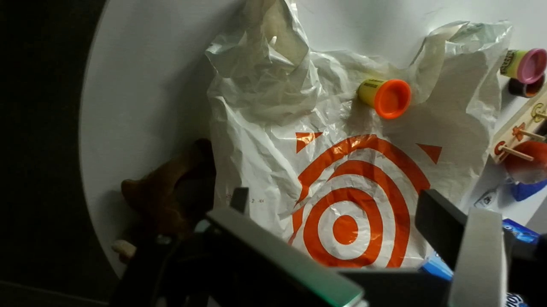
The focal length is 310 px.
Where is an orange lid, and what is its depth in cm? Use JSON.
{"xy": [393, 99], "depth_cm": 41.0}
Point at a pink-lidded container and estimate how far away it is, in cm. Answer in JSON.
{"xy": [532, 65], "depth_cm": 47.6}
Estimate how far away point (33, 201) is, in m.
1.122
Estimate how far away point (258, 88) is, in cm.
33.2
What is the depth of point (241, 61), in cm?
32.8
